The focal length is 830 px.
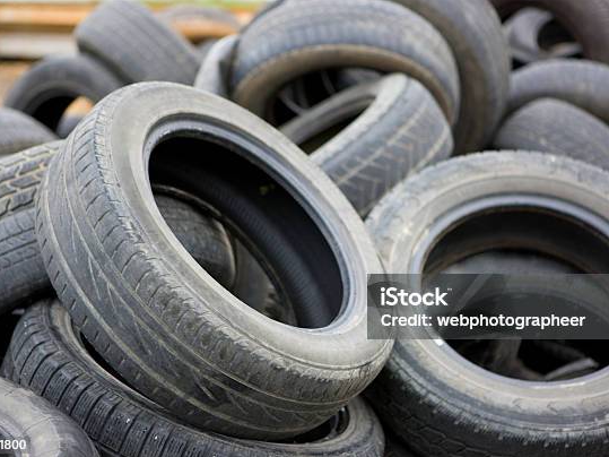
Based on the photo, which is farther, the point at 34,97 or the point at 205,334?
the point at 34,97

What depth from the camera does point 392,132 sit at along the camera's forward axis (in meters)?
3.31

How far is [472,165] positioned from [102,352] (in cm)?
165

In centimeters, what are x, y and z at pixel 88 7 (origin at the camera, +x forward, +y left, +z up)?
(835, 216, 221)

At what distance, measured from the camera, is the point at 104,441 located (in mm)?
2181

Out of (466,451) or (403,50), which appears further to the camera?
(403,50)

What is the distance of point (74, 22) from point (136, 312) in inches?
266

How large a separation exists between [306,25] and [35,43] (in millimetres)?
5365

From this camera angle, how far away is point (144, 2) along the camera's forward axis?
8590 millimetres

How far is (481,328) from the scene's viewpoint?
10.5ft

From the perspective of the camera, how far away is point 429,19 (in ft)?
13.3

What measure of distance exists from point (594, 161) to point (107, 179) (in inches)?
99.7

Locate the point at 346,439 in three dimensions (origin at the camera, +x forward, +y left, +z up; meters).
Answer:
(2.42, -0.12, -0.61)

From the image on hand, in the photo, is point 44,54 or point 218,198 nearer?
point 218,198

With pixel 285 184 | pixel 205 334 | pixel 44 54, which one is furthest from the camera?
pixel 44 54

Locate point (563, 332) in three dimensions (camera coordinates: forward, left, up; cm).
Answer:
(319, -99, -40)

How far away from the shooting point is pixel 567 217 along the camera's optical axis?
3097mm

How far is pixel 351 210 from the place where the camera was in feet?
9.50

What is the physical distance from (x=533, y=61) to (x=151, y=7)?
4.39 meters

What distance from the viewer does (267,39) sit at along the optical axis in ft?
12.6

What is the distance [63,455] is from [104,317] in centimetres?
34

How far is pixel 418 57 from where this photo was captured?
3737 mm

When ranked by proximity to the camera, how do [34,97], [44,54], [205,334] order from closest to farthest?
1. [205,334]
2. [34,97]
3. [44,54]
